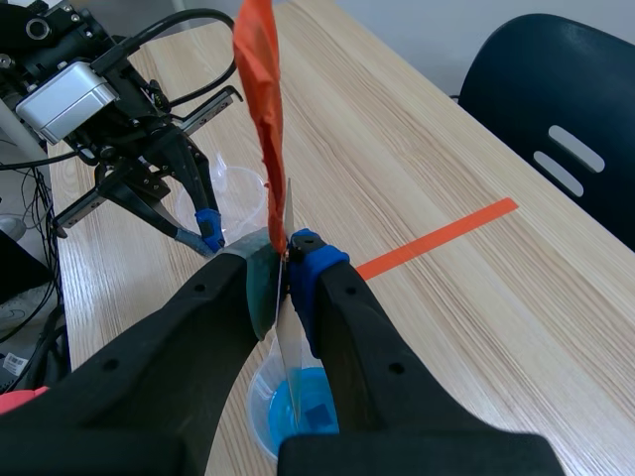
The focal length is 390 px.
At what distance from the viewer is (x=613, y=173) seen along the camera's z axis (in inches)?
22.45

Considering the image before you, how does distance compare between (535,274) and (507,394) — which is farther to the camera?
(535,274)

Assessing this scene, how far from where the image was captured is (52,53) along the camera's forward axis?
0.751 ft

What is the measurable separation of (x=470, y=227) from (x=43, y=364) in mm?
667

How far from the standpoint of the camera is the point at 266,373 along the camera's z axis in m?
0.310

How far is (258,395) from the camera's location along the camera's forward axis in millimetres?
307

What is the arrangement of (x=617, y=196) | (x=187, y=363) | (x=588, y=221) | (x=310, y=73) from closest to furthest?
(x=187, y=363), (x=588, y=221), (x=617, y=196), (x=310, y=73)

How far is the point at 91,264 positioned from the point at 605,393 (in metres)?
0.574

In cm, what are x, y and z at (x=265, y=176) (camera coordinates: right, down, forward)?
(-8.2, -8.4, 54.7)

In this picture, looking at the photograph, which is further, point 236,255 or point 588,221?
point 588,221

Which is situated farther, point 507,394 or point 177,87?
point 177,87

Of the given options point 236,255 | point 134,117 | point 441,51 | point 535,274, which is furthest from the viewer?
point 441,51

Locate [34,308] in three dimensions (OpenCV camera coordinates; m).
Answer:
(-0.859, 0.216, 1.135)

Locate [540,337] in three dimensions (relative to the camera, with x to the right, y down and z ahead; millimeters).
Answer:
(218, 103, 388)

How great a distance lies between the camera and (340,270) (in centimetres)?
10.0

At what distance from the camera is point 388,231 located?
0.476 m

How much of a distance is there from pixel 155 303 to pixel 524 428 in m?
0.395

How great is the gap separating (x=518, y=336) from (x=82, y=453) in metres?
0.420

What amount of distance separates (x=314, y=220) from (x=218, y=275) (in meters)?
0.403

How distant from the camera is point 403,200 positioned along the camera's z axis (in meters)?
0.502

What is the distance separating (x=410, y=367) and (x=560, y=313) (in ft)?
1.344

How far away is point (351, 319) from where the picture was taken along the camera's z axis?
0.079 metres

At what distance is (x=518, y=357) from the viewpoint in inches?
14.89
